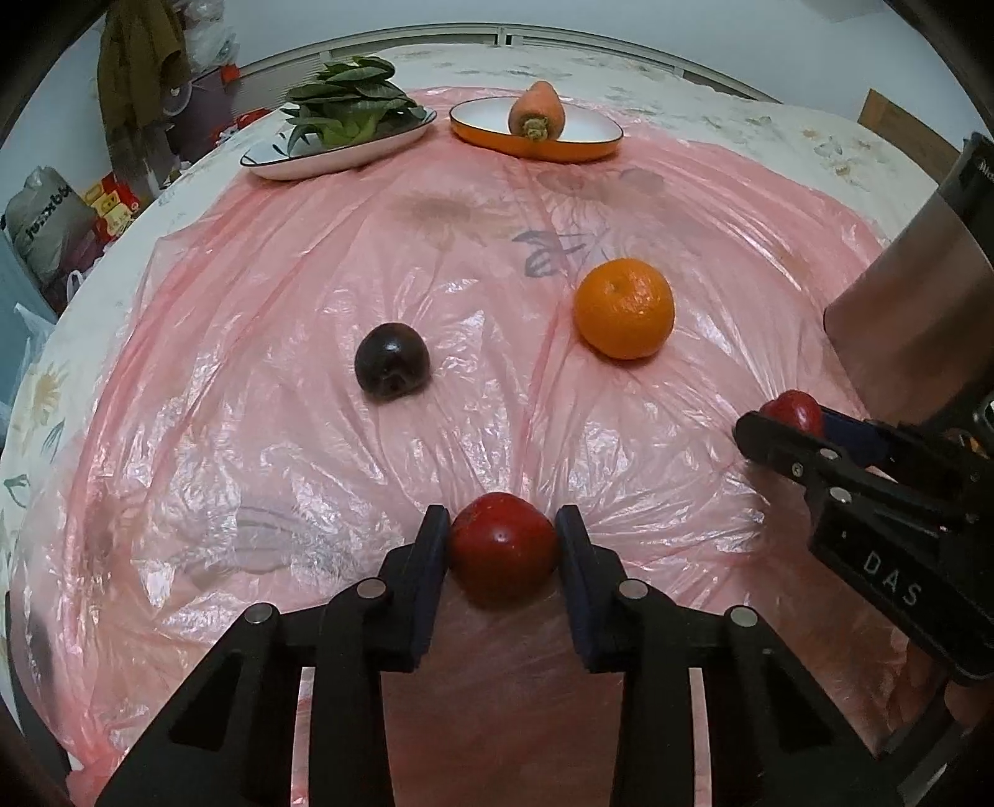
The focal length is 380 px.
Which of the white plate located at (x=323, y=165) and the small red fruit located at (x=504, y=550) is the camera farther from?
The white plate
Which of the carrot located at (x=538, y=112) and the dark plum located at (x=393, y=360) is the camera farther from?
The carrot
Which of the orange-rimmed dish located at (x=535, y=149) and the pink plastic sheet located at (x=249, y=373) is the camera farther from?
The orange-rimmed dish
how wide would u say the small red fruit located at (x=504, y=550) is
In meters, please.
0.032 m
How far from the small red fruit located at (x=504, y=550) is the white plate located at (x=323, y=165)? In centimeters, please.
29.4 cm
